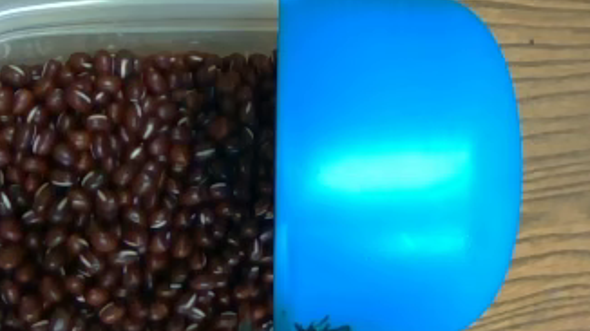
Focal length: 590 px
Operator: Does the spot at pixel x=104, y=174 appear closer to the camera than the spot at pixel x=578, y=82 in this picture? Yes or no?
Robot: yes
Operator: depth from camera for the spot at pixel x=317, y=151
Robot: 99 millimetres
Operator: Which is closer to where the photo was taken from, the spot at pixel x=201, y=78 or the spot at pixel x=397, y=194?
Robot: the spot at pixel x=397, y=194
